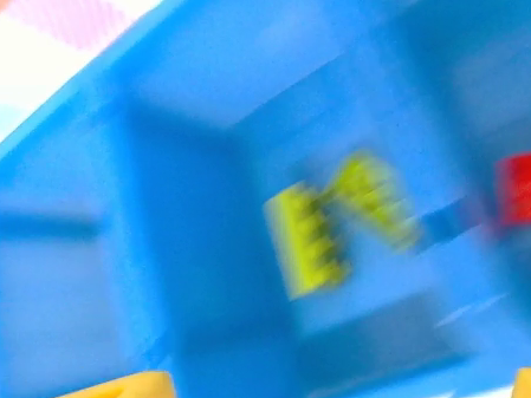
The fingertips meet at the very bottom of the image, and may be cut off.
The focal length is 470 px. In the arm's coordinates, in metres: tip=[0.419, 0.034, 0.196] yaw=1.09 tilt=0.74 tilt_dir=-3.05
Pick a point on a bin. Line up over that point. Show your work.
Bin: pixel (199, 289)
Spot straight below the gripper: (489, 324)
Offset right in the picture ≈ -0.143 m
Offset up in the picture ≈ 0.021 m
Picture right, in the arm's axes = (cos(yaw), sin(yaw)) = (cos(1.09), sin(1.09)) = (0.462, 0.887)
Picture up, in the arm's axes = (-sin(yaw), cos(yaw)) = (-0.887, 0.462)
Move = offset right * picture right + offset up * picture up = -0.143 * (0.462, 0.887) + 0.021 * (-0.887, 0.462) = (-0.085, -0.117) m
New position = tip + move = (0.419, 0.034) + (-0.085, -0.117) = (0.334, -0.083) m
Distance to move = sqrt((-0.085)^2 + (-0.117)^2) = 0.145 m
Already lined up (within 0.02 m)? 0.145 >= 0.02, so no
